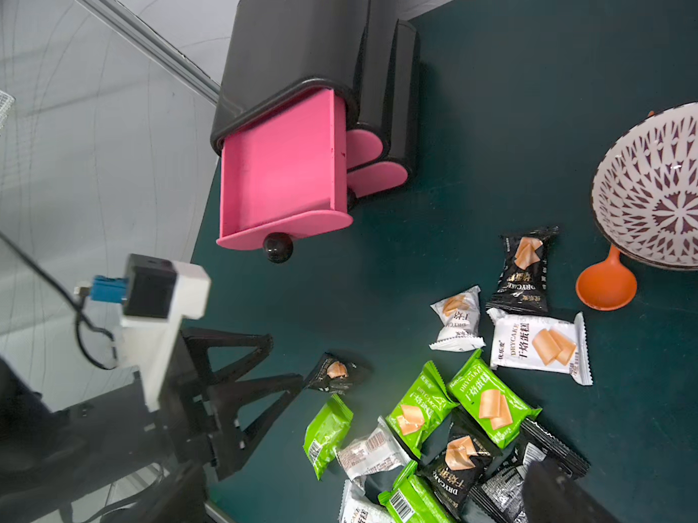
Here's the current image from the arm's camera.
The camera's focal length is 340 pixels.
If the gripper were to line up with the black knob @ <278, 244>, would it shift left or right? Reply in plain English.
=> Compared with the jaws, the black knob @ <278, 244> is off to the left.
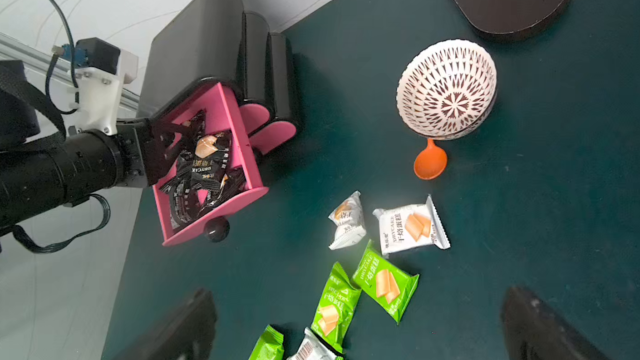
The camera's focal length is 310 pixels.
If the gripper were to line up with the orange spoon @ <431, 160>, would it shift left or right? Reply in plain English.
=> Compared with the jaws, the orange spoon @ <431, 160> is off to the right.
